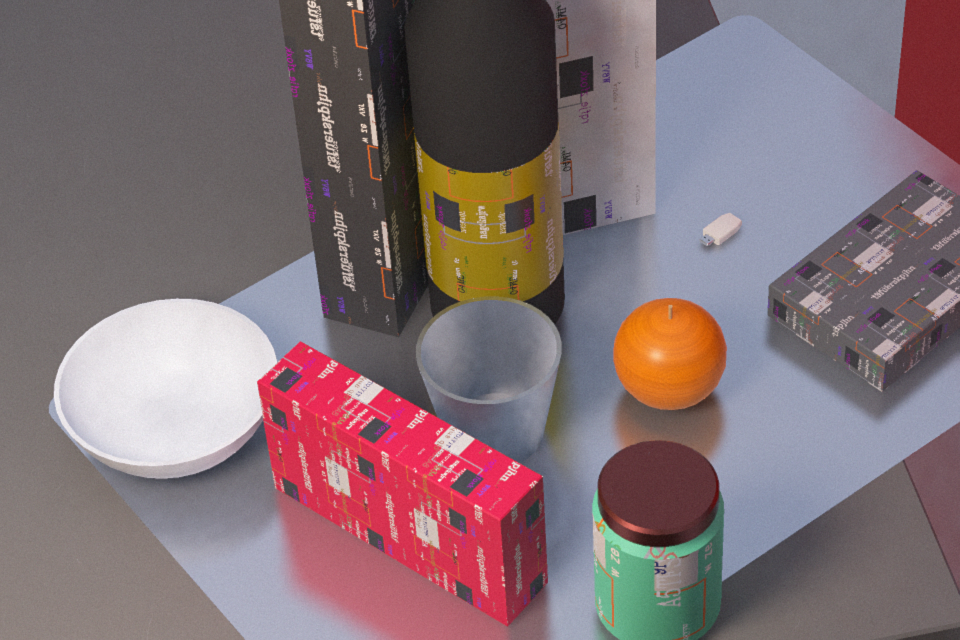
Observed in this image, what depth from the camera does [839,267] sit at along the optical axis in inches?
61.90

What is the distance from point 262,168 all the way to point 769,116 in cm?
35.4

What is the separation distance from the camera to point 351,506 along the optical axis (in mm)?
1459

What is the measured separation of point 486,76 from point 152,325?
11.65 inches

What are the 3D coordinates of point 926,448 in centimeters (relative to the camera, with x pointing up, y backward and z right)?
(-12.6, -241.2, 43.7)

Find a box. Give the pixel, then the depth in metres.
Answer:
(406,482), 1.397 metres

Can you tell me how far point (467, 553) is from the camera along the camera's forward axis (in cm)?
140.4

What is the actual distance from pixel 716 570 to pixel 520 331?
21.6 centimetres

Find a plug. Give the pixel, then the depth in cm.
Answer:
[720,229], 163.4 cm

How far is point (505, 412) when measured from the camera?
4.780 ft

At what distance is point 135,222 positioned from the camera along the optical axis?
1676mm

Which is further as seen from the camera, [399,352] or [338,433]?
[399,352]

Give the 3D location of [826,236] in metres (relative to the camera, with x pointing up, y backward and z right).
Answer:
(0.055, -1.634, 0.229)

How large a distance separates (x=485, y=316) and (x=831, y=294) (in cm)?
22.3

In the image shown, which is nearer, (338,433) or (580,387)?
(338,433)

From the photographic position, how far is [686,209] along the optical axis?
165.8 cm

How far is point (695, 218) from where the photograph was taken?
165.1cm

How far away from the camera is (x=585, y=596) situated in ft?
4.727

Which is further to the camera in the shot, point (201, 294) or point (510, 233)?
point (201, 294)
